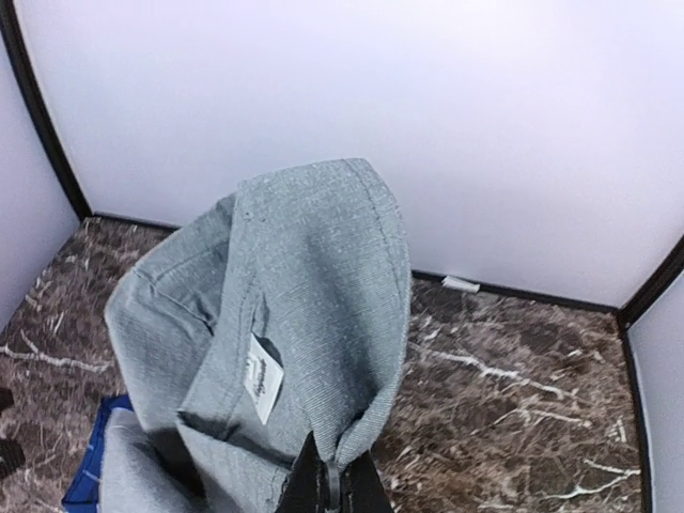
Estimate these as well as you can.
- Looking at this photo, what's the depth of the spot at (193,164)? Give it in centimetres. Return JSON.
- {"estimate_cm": 56.2}
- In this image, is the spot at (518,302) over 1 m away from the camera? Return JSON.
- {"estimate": false}
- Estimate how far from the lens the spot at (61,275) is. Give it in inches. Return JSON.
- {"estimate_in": 22.6}
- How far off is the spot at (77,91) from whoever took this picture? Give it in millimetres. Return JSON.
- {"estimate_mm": 489}
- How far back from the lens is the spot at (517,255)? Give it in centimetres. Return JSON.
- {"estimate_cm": 55.2}
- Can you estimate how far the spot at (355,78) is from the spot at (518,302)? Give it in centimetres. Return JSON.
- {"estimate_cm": 43.8}
